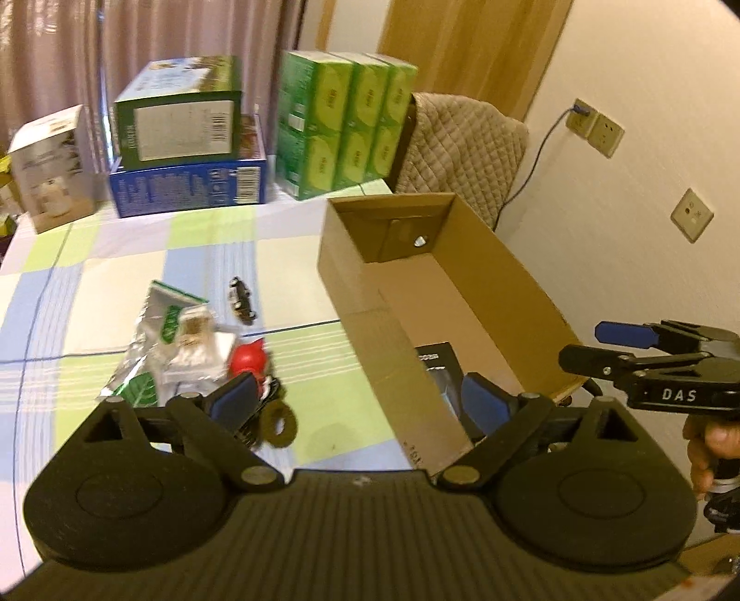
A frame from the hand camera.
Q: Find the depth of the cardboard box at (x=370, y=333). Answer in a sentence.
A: Measured from the camera, the cardboard box at (x=370, y=333) is 379 millimetres away.
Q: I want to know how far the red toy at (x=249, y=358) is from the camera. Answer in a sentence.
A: The estimated depth of the red toy at (x=249, y=358) from the camera is 360 millimetres.
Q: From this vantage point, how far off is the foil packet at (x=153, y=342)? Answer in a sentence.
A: From the viewpoint of this photo, the foil packet at (x=153, y=342) is 335 millimetres away.
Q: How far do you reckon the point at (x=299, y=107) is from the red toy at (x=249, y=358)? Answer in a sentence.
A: A string stretched from the point at (x=299, y=107) to the red toy at (x=249, y=358) would measure 398 millimetres.
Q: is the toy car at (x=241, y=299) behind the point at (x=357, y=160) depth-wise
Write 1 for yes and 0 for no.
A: 0
